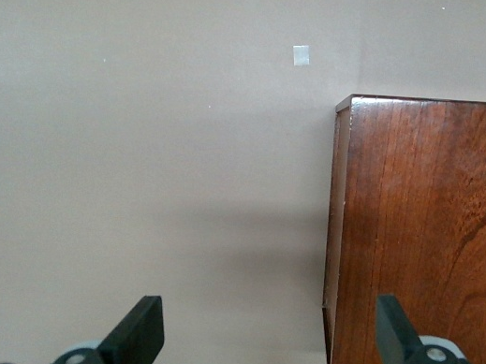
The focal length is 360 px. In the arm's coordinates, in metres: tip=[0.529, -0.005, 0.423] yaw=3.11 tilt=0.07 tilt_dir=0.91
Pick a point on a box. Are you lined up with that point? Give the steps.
Box: at (458, 243)
Spot straight below the gripper: (296, 172)
Error right in the image ≈ 0.177 m
Error up in the image ≈ -0.047 m
Image right, in the arm's axes = (cos(yaw), sin(yaw)) = (cos(3.11), sin(3.11)) = (-1.000, 0.032)
Image up, in the arm's axes = (-sin(yaw), cos(yaw)) = (-0.032, -1.000)
Move = error right × image right + error up × image up = 0.177 × (-1.000, 0.032) + (-0.047) × (-0.032, -1.000) = (-0.175, 0.053) m
Goal = tip + move = (0.529, -0.005) + (-0.175, 0.053) = (0.354, 0.048) m
Distance to move = √((-0.175)² + 0.053²) = 0.183 m
Lined up (within 0.02 m)? 0.183 ≥ 0.02, so no
